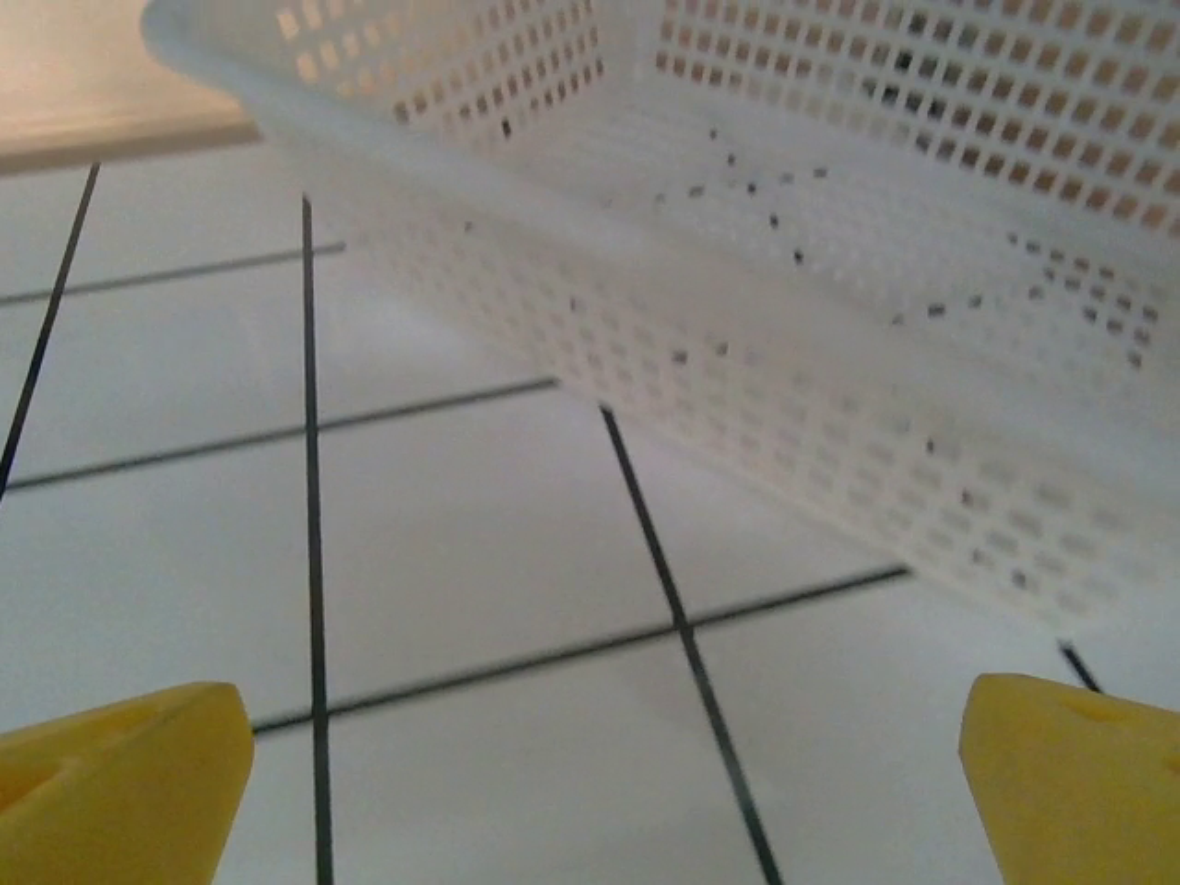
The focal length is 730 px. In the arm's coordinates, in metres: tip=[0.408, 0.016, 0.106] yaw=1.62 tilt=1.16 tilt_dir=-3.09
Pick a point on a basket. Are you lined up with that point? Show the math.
Basket: pixel (738, 295)
Where the gripper would land, going straight down: (612, 869)
Offset right in the image: about 0.027 m
Offset up in the image: about 0.075 m
Image right, in the arm's axes = (cos(yaw), sin(yaw)) = (cos(1.62), sin(1.62)) = (-0.049, 0.999)
Image up, in the arm's axes = (-sin(yaw), cos(yaw)) = (-0.999, -0.049)
Move = offset right * image right + offset up * image up = 0.027 * (-0.049, 0.999) + 0.075 * (-0.999, -0.049) = (-0.076, 0.023) m
New position = tip + move = (0.408, 0.016) + (-0.076, 0.023) = (0.332, 0.039) m
Distance to move = sqrt((-0.076)^2 + 0.023^2) = 0.079 m
Lined up (within 0.02 m)? 0.079 >= 0.02, so no
